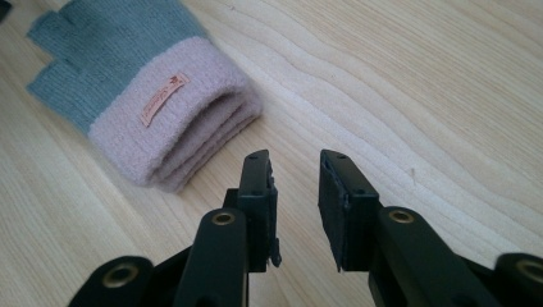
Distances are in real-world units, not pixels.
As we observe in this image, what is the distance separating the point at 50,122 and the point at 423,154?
0.780ft

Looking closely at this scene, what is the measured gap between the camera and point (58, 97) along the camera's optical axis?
0.179 metres

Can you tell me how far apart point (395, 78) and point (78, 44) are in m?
0.212

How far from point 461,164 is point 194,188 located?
0.507ft

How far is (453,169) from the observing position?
0.157m

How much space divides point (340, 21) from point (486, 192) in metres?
0.140

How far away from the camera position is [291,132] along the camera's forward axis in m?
0.170

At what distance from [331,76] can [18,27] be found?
23.8cm

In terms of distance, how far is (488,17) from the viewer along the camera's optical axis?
0.609 ft

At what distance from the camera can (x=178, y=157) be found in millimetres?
145

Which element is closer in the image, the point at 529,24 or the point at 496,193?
the point at 496,193

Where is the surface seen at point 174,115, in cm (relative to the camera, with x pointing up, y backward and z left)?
(1.8, -13.7, 4.7)

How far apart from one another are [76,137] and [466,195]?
0.781 ft

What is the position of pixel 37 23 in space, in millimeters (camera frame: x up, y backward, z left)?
(87, -185, 156)

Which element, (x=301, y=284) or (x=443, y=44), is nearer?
(x=301, y=284)

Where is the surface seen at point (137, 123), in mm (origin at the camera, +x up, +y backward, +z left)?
(15, -141, 68)

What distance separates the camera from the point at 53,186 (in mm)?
170

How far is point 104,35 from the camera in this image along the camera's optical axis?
193mm

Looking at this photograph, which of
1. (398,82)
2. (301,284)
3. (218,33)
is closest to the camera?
(301,284)

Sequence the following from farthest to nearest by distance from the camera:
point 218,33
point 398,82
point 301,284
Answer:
1. point 218,33
2. point 398,82
3. point 301,284

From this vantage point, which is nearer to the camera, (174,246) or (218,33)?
(174,246)

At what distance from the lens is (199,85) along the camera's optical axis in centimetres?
14.0

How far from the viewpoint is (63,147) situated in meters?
0.178
